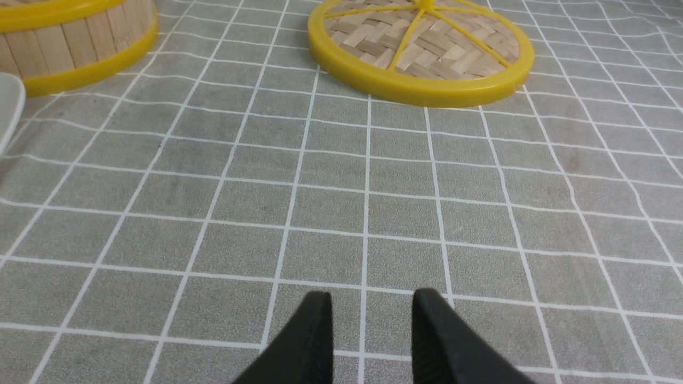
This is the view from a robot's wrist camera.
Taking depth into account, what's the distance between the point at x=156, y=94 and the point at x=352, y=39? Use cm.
18.2
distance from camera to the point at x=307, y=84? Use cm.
43.1
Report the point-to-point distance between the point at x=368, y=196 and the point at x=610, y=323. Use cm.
16.1
